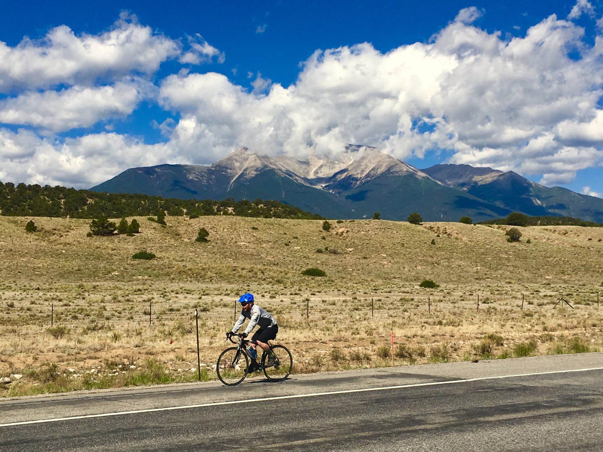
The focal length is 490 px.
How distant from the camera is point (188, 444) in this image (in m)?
7.14

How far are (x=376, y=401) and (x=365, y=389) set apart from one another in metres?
1.26

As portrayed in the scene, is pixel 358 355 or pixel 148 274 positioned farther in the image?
pixel 148 274

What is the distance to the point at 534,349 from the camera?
18.2m

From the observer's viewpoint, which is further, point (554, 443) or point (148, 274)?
point (148, 274)

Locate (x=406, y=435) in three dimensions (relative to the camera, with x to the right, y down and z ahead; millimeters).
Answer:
(1590, 3169, 7492)

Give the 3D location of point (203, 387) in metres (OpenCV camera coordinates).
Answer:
(-2.34, 3.87, 11.86)

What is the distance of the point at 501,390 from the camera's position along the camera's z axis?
35.0 feet

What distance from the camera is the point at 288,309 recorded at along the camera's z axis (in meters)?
33.6

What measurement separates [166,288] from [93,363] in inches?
1296

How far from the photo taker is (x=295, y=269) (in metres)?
67.9

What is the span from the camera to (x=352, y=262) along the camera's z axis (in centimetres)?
7669

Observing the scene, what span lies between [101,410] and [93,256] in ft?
195

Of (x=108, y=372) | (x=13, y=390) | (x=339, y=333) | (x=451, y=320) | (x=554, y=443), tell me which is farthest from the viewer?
(x=451, y=320)

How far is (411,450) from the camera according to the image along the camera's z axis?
6738mm

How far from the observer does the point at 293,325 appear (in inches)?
997

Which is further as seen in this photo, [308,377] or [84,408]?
[308,377]

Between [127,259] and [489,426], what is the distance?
6160cm

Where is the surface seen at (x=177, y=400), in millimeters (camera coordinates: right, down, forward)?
(-2546, 3586, 10172)

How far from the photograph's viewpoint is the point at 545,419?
8.30 m

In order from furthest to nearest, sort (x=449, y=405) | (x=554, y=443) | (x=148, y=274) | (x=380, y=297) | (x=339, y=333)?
(x=148, y=274)
(x=380, y=297)
(x=339, y=333)
(x=449, y=405)
(x=554, y=443)

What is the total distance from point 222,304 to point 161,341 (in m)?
16.2

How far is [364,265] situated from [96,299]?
4467 centimetres
